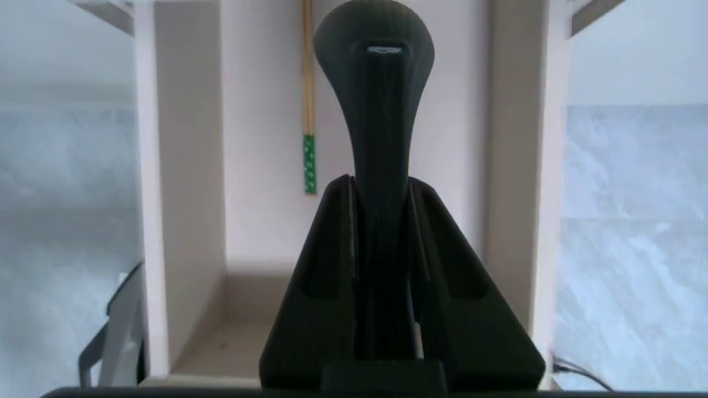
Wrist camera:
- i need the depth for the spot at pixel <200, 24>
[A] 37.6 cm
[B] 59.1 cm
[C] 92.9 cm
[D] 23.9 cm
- [A] 37.6 cm
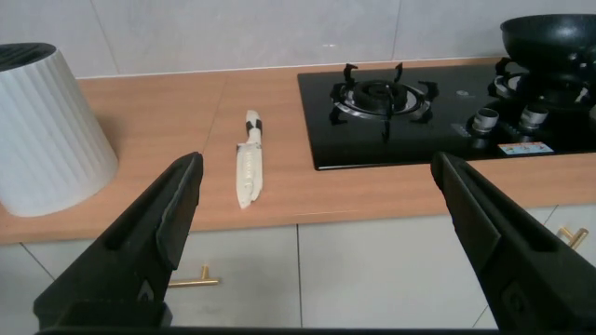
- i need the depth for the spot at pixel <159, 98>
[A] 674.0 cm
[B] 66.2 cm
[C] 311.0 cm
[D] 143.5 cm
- [B] 66.2 cm
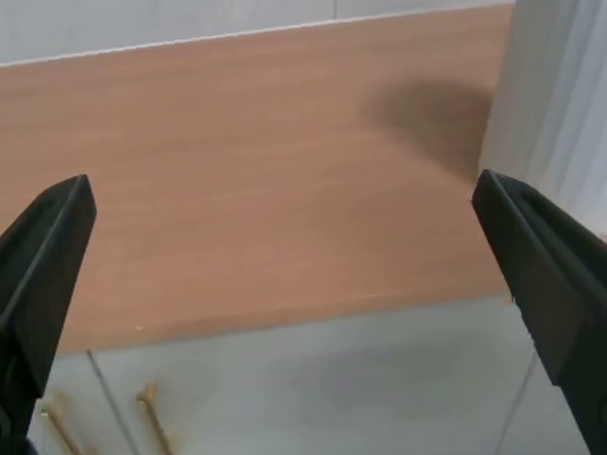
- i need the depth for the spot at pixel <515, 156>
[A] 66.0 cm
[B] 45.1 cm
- [B] 45.1 cm
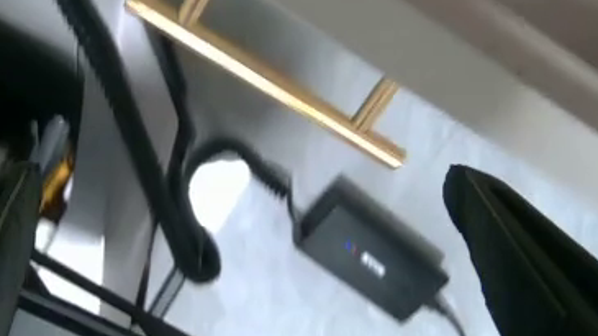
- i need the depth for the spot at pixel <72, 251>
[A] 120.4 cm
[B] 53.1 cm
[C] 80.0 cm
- [B] 53.1 cm
